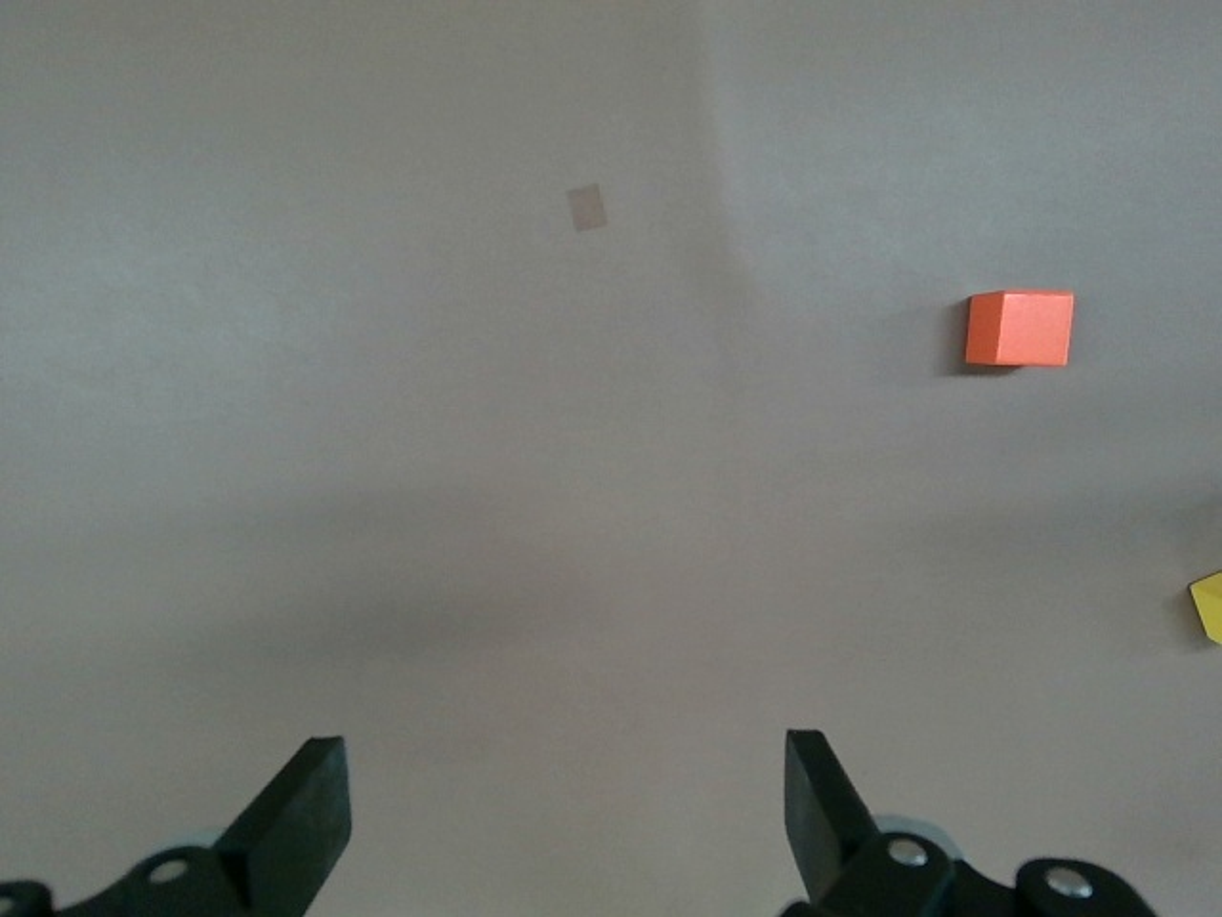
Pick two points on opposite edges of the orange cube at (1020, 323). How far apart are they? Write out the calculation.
Actual span ≈ 4.8 cm
Edge pixels: (1020, 291), (1020, 363)
Apparent span = 363 - 291 = 72 px
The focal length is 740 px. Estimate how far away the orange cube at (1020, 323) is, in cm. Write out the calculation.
Distance from the camera = focal length * actual span / apparent span = 740 * 4.8 / 72 = 49.3 cm
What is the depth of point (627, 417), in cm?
55.4
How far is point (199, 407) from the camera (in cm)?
55.5
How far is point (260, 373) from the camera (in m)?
0.550
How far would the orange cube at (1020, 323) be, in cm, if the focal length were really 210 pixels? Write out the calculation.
Distance from the camera = focal length * actual span / apparent span = 210 * 4.8 / 72 = 14.0 cm
